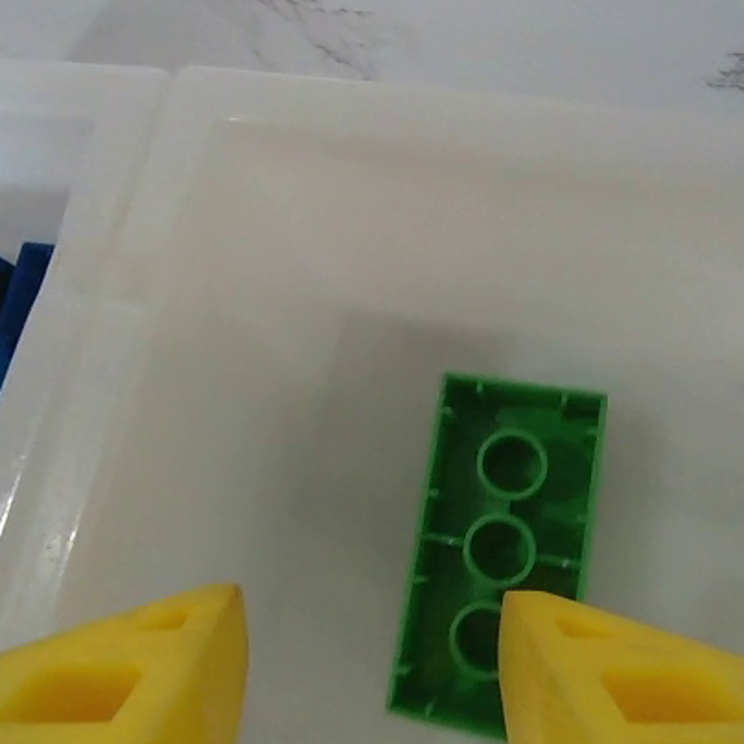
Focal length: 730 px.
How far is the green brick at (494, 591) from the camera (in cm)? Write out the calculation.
Physical size ≈ 6.0 cm
Opposite edges: (471, 730), (530, 385)
Size in pixels = √((530 − 471)² + (730 − 385)²) = 350 px
Distance = focal length × physical size / size in pixels = 730 × 6.0 / 350 = 12.5 cm
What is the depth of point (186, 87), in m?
0.110
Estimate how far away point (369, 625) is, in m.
0.156
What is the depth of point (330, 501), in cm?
16.6
